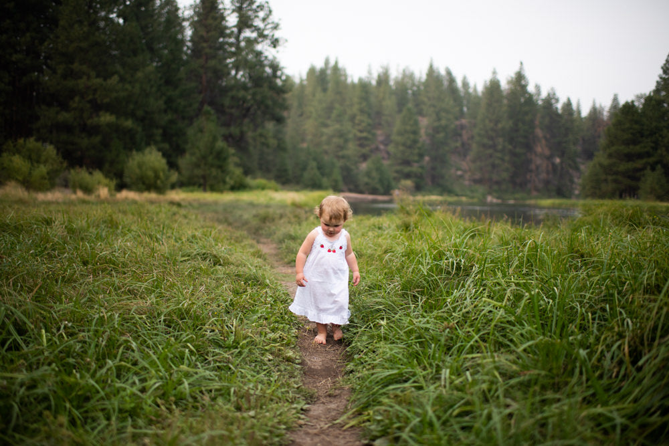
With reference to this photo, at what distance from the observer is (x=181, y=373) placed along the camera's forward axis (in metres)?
2.00

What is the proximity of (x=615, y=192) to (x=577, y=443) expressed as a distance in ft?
31.2

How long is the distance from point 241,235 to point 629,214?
687 cm

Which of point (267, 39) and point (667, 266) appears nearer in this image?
point (667, 266)

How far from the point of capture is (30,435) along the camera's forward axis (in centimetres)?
151

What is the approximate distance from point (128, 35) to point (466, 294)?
88.8ft

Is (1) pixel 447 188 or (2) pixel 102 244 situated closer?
(2) pixel 102 244

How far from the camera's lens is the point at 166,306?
2766 mm

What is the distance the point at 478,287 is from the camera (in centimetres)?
279

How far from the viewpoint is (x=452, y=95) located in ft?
245

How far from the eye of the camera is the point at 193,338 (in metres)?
2.39

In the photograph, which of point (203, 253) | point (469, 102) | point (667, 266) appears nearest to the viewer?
point (667, 266)

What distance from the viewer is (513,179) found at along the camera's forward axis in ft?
174

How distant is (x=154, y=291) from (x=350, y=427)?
2.06 metres

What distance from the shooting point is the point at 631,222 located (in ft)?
16.7

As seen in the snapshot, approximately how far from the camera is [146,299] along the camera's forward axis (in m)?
2.91

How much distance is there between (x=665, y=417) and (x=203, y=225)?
24.2 feet

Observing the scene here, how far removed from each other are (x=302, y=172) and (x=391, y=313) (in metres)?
42.2

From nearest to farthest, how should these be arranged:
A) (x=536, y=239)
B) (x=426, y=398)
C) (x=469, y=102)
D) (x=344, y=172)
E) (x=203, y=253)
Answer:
(x=426, y=398) < (x=536, y=239) < (x=203, y=253) < (x=344, y=172) < (x=469, y=102)

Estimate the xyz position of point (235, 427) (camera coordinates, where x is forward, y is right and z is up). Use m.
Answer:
(1.69, -0.47, -0.98)

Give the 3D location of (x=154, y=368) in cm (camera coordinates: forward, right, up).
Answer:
(204, -103, -83)

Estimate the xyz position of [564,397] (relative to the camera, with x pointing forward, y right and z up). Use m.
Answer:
(1.64, 1.06, -0.81)
